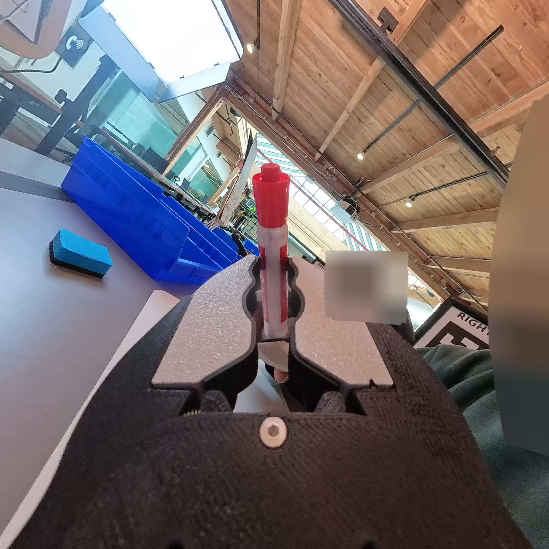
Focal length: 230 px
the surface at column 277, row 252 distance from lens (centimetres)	12.7
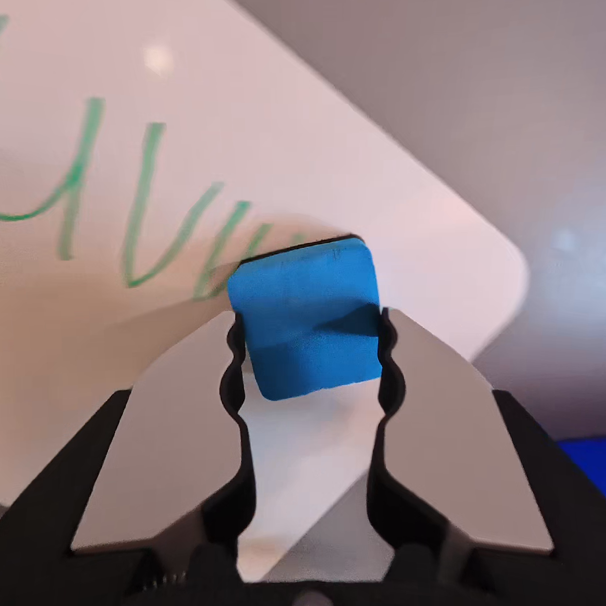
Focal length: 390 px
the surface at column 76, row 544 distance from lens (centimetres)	5.9
